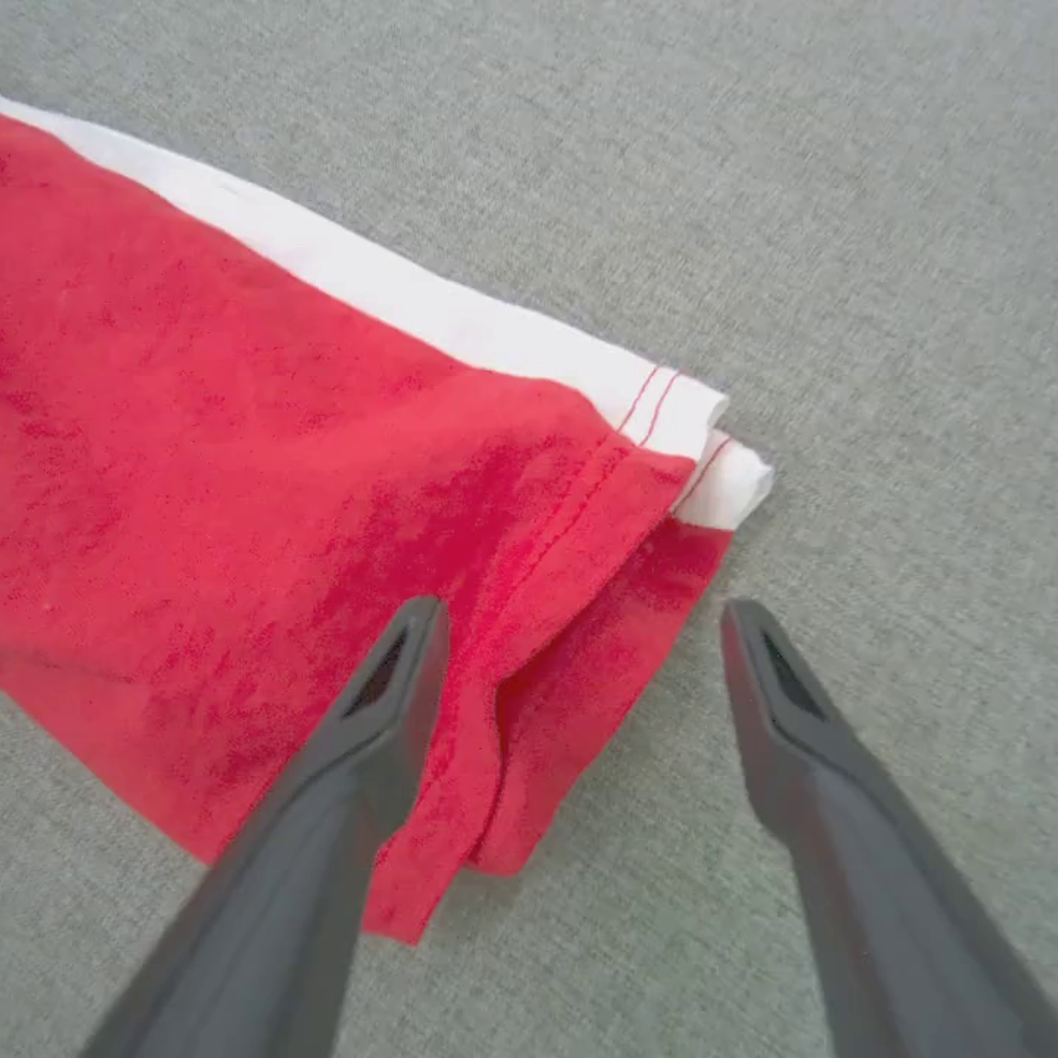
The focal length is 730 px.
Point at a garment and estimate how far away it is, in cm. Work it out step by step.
Location: (83, 409)
Endpoints: (10, 696), (238, 181)
Apparent span = sqrt((238 - 10)^2 + (696 - 181)^2) = 563 px
Physical span: about 12.7 cm
Depth = focal length * physical span / apparent span = 730 * 12.7 / 563 = 16.5 cm
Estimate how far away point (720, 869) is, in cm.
13.9
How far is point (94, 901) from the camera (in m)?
0.142
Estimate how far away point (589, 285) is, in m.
0.178
